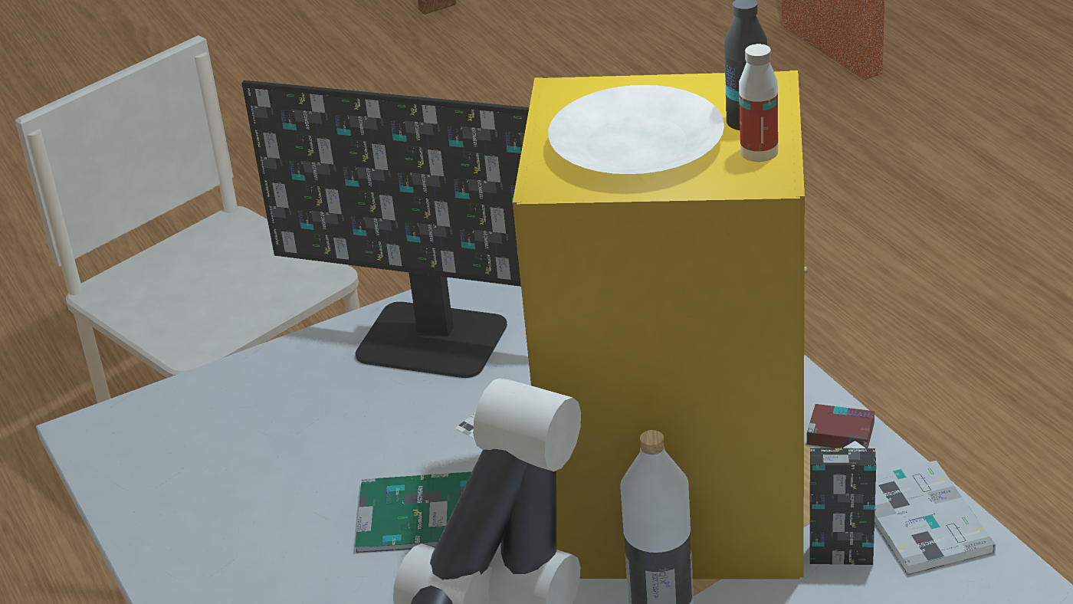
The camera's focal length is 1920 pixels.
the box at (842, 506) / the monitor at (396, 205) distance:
0.9 m
